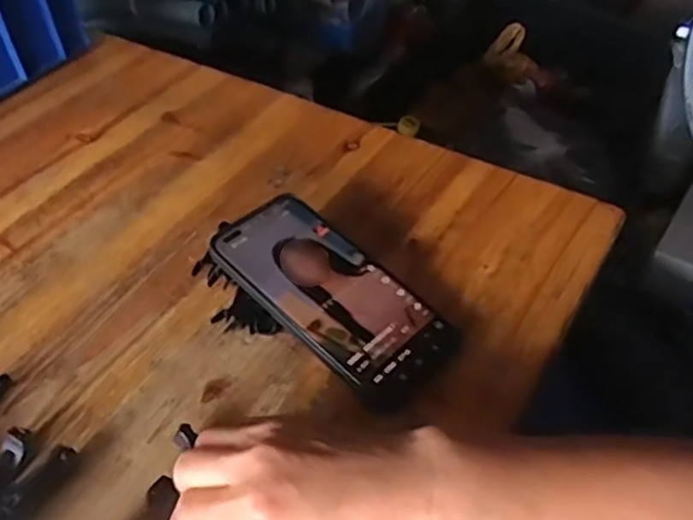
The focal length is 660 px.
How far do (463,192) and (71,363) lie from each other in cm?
31.6

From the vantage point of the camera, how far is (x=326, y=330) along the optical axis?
40.8cm

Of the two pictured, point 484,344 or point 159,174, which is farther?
point 159,174

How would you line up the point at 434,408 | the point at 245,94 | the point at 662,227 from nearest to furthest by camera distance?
1. the point at 434,408
2. the point at 245,94
3. the point at 662,227

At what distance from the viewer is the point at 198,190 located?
1.808 feet

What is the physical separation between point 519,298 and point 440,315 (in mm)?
64

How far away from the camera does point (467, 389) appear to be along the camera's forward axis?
38.8 centimetres

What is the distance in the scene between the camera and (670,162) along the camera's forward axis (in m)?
0.910

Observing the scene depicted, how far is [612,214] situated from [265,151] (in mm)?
291

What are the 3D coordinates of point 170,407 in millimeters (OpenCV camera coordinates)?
(-106, 89, 400)

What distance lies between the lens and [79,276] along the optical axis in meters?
0.485

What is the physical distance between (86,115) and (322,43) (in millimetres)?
727

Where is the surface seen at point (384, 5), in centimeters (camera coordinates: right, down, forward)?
(7.9, -52.6, 136.6)

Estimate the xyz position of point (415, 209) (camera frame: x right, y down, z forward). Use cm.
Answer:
(5.5, -4.0, 52.4)

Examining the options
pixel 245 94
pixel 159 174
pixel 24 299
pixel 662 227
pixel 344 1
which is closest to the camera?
pixel 24 299

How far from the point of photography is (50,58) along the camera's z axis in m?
0.688

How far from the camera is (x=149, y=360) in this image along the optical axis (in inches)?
16.82

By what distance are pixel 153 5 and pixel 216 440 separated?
778 millimetres

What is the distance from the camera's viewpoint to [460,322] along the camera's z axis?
1.406 ft

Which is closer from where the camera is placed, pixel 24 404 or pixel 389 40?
pixel 24 404

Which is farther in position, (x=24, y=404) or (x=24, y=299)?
(x=24, y=299)

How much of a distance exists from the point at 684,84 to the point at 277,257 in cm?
63.5

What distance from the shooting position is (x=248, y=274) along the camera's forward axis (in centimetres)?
42.7
